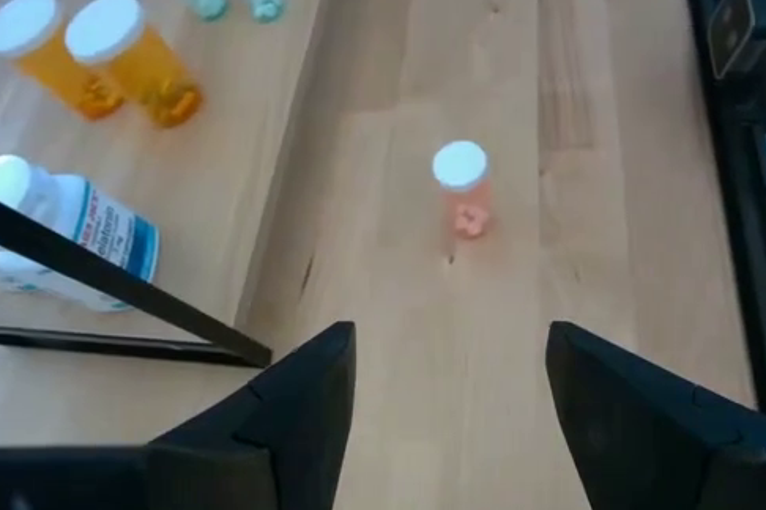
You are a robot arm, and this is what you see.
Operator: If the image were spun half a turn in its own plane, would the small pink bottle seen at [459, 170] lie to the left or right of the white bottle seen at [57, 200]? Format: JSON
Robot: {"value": "left"}
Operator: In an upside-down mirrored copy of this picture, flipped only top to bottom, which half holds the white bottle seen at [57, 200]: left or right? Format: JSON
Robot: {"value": "left"}
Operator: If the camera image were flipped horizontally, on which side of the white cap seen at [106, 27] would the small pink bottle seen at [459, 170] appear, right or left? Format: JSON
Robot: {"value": "left"}
